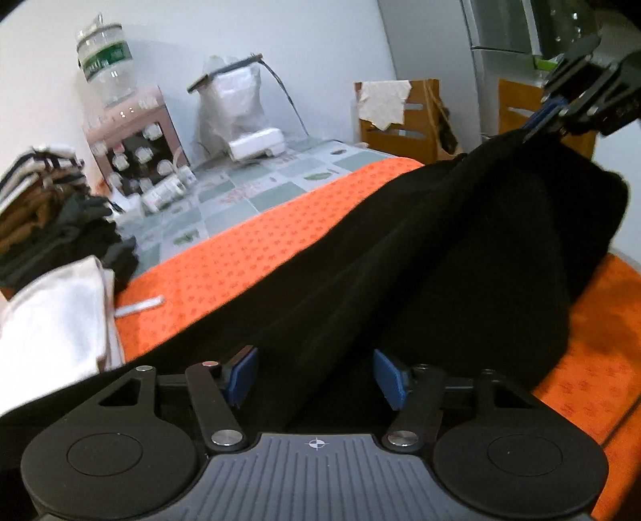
> How far does the spot at (205, 243) lie from the point of view of this shot (centimeters)? No need to be exact.
48
> The spot at (464, 247) — depth (centimeters)? No need to be exact.
16
> What's the camera's distance to the spot at (339, 42) (centimeters)? No need to be exact.
104
> How far apart are the spot at (135, 241) and the spot at (205, 243) in real space, point to point (centimeters)? No need to be exact.
24
> From the camera's point of view, which is nearer: the spot at (549, 427) or the spot at (456, 269)?
spot at (549, 427)
